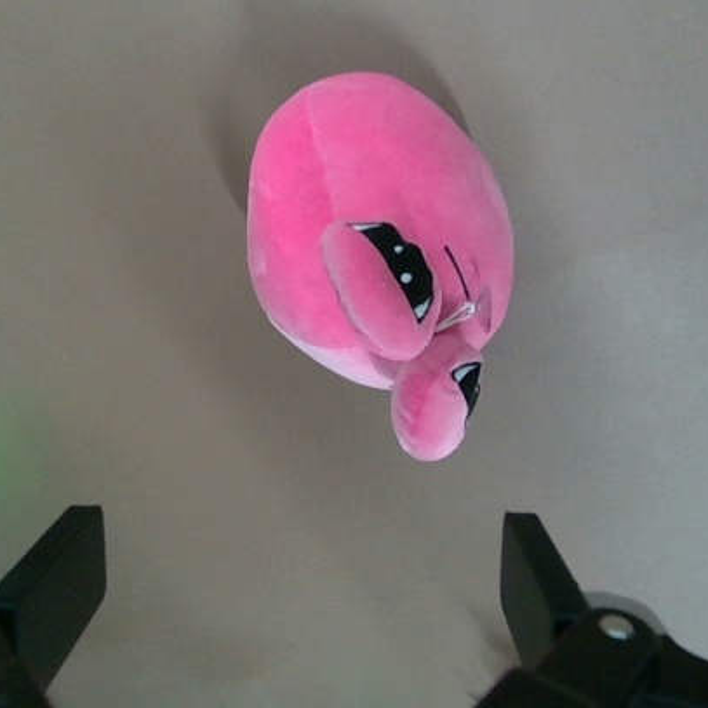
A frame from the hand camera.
At which pixel can you see a pink toy, and how far away, in metres?
=> (x=367, y=246), 0.280 m
